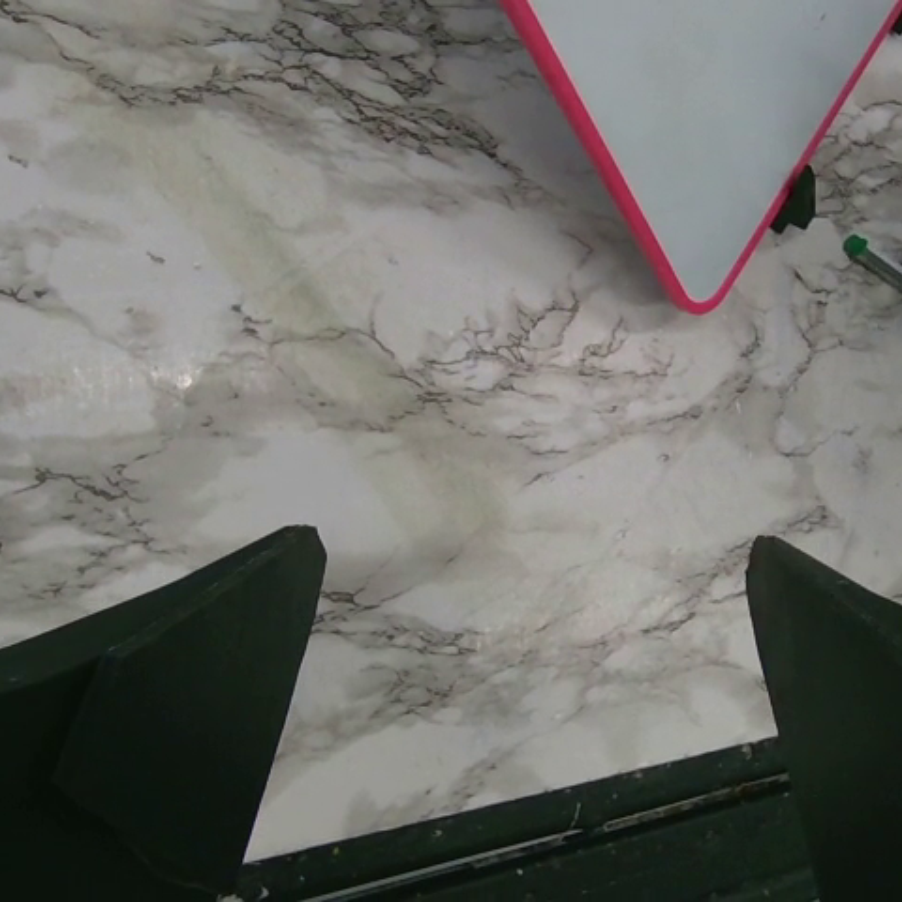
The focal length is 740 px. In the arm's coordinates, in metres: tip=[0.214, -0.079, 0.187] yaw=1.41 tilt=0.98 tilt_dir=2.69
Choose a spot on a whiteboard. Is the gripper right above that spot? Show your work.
Whiteboard: at (722, 113)
Going straight down, the gripper lands at: (383, 522)
Gap right in the image ≈ 0.127 m
Gap up in the image ≈ 0.170 m
Image right, in the arm's axes = (cos(yaw), sin(yaw)) = (cos(1.41), sin(1.41)) = (0.160, 0.987)
Image up, in the arm's axes = (-sin(yaw), cos(yaw)) = (-0.987, 0.160)
Move = gap right * image right + gap up * image up = 0.127 * (0.160, 0.987) + 0.170 * (-0.987, 0.160) = (-0.147, 0.153) m
New position = tip + move = (0.214, -0.079) + (-0.147, 0.153) = (0.067, 0.074) m
Distance to move = sqrt((-0.147)^2 + 0.153^2) = 0.212 m
Lined up (within 0.02 m)? 0.212 >= 0.02, so no
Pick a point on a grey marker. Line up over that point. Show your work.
Grey marker: at (882, 269)
Going straight down, the gripper lands at: (383, 522)
Gap right in the image ≈ 0.274 m
Gap up in the image ≈ 0.137 m
Image right, in the arm's axes = (cos(yaw), sin(yaw)) = (cos(1.41), sin(1.41)) = (0.160, 0.987)
Image up, in the arm's axes = (-sin(yaw), cos(yaw)) = (-0.987, 0.160)
Move = gap right * image right + gap up * image up = 0.274 * (0.160, 0.987) + 0.137 * (-0.987, 0.160) = (-0.091, 0.292) m
New position = tip + move = (0.214, -0.079) + (-0.091, 0.292) = (0.123, 0.213) m
Distance to move = sqrt((-0.091)^2 + 0.292^2) = 0.306 m
Already lined up (within 0.02 m)? 0.306 >= 0.02, so no
